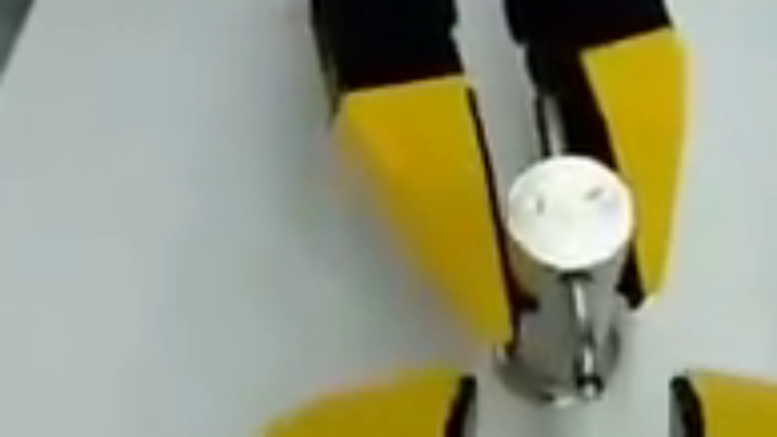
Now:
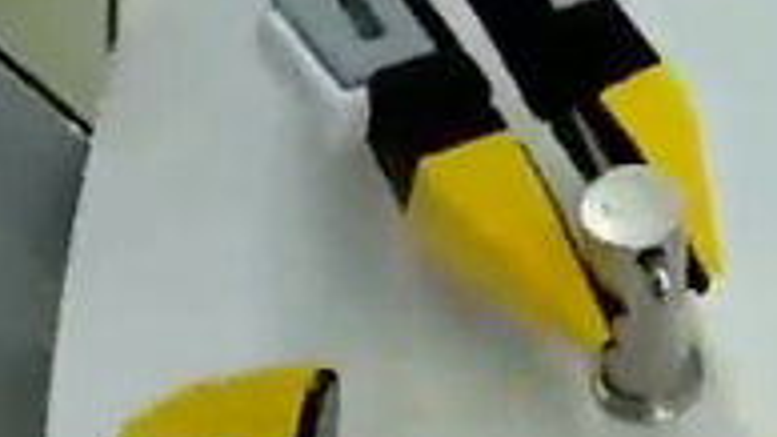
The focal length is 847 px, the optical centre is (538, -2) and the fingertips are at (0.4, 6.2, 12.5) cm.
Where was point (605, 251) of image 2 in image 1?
[526, 258]
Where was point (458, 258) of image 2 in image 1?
[381, 207]
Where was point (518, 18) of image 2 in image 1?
out of view
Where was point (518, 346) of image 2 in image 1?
[428, 304]
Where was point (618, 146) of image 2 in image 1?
[583, 125]
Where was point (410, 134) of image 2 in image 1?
[347, 53]
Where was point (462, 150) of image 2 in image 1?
[398, 91]
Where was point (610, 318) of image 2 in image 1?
[518, 314]
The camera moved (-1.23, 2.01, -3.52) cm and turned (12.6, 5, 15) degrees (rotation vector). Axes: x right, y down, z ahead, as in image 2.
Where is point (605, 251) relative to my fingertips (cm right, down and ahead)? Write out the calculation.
In image 1: (526, 258)
Lens distortion: small
Without the rotation = (526, 258) rotated by (-12.6, -5, -15) degrees = (548, 482)
Parallax in y = 482 - 251 = 231 px
Pixels from centre = 482 - (-2) = 484 px
Depth = (focal length × move down - pixels from centre × move ahead) / parallax = (847 × 2.01 - 484 × (-3.52)) / 231 = (1702.47 - (-1703.68)) / 231 = 3406.15 / 231 = 14.7 cm
Right of the camera ≈ 1.2 cm
Down from the camera ≈ 4.6 cm
From the fingertips = (right, down, depth) - fingertips = (1.2, 4.6, 14.7) - (0.4, 6.2, 12.5) = (0.8, -1.6, 2.2) cm
Between the fingers? no
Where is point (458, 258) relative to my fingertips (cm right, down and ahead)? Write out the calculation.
In image 1: (381, 207)
Lens distortion: small
Without the rotation = (381, 207) rotated by (-12.6, -5, -15) degrees = (378, 473)
Parallax in y = 473 - 258 = 215 px
Pixels from centre = 473 - (-2) = 475 px
Depth = (focal length × move down - pixels from centre × move ahead) / parallax = (847 × 2.01 - 475 × (-3.52)) / 215 = (1702.47 - (-1672)) / 215 = 3374.47 / 215 = 15.7 cm
Right of the camera ≈ -1.5 cm
Down from the camera ≈ 5.0 cm
From the fingertips = (right, down, depth) - fingertips = (-1.5, 5.0, 15.7) - (0.4, 6.2, 12.5) = (-1.9, -1.2, 3.2) cm
Between the fingers? no
